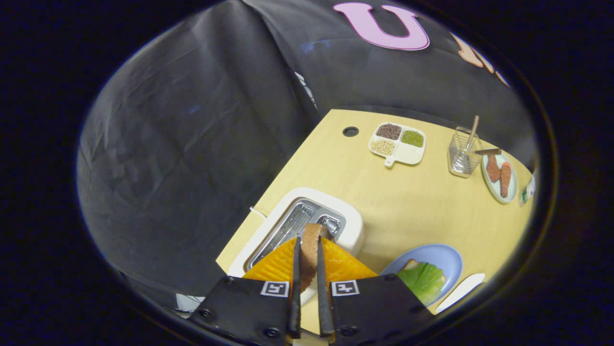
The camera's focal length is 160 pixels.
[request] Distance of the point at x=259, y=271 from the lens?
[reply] Roughly 0.080 m.
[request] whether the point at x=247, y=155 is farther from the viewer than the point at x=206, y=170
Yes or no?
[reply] Yes
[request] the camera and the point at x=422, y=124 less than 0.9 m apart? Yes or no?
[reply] Yes
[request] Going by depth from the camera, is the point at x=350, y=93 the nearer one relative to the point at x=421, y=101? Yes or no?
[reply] No
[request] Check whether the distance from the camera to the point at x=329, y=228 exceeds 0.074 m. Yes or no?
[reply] Yes
